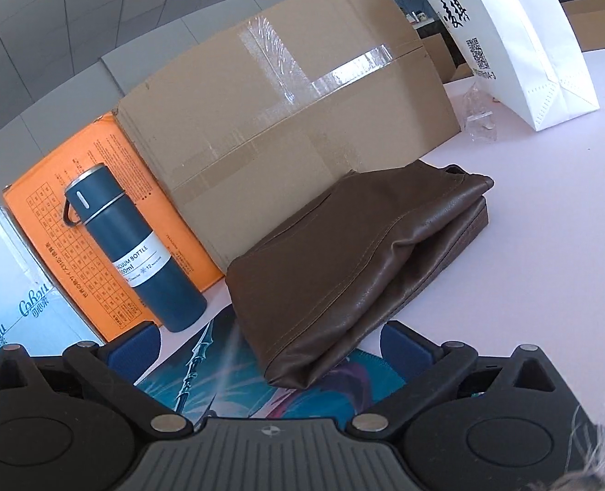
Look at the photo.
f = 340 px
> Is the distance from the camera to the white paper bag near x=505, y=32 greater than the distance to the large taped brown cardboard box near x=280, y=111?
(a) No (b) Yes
a
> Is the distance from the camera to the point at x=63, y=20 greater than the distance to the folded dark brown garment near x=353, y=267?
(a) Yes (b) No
a
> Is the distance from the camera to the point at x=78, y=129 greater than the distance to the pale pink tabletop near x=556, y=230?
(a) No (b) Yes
b
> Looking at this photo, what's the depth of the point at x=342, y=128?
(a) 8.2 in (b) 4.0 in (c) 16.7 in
c
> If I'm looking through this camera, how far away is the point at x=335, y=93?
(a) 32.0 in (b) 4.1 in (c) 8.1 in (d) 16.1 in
d
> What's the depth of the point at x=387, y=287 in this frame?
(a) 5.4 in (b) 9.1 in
b
